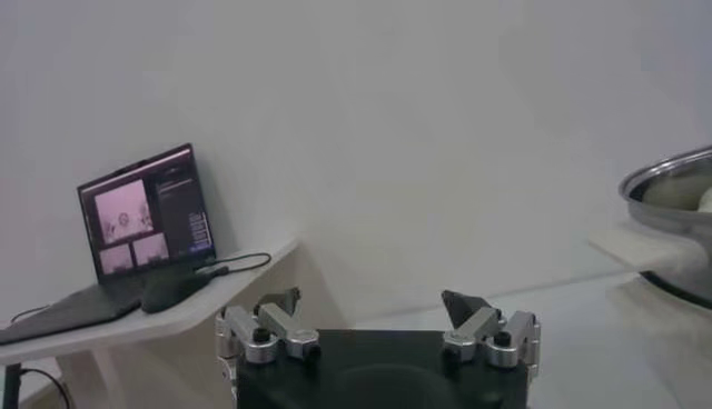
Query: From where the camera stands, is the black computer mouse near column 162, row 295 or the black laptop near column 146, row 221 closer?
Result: black computer mouse
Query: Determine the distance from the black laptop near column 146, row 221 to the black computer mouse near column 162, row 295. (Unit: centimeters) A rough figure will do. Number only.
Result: 37
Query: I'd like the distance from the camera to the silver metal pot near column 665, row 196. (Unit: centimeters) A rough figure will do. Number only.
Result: 38
